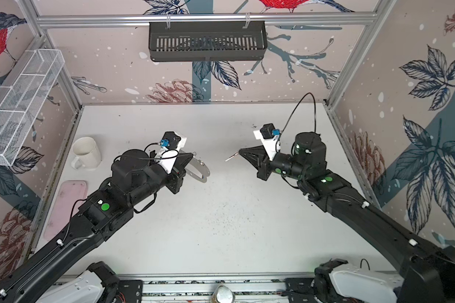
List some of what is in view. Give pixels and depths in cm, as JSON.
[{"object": "white ceramic mug", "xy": [87, 153], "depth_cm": 94.0}, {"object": "white wire mesh basket", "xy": [21, 101], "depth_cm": 82.9}, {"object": "aluminium base rail", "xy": [161, 295], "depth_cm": 75.9}]
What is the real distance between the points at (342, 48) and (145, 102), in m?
0.880
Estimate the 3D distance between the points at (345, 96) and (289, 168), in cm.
71.9
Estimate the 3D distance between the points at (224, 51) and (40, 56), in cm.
69.1
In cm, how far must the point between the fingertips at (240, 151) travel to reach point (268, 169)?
10.4
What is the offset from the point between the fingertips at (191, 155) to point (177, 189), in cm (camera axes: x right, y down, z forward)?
-3.3, 7.3, -7.0
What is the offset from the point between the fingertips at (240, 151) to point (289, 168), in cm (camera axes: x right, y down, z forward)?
10.9, 3.3, -9.6
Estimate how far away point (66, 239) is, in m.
0.467
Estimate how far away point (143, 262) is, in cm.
81.9
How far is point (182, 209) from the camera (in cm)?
91.2
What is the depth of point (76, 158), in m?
0.951
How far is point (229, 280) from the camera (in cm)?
77.7
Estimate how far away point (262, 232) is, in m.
0.867
